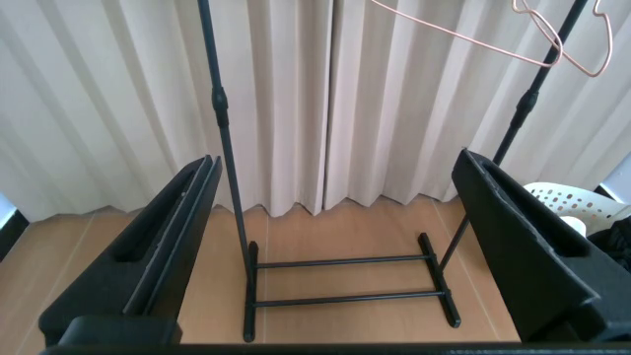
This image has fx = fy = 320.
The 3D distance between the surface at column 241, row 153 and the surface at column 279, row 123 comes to 21.5 centimetres.
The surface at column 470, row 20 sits 100.4 centimetres from the camera.
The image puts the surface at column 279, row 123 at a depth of 118.0 centimetres.
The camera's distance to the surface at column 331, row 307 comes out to 120.8 centimetres.
